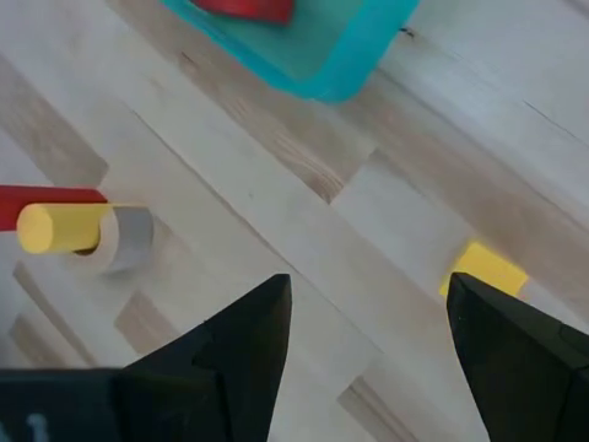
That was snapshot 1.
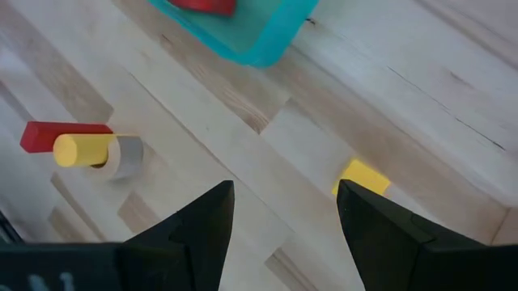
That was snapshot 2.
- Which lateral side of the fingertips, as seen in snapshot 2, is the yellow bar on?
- left
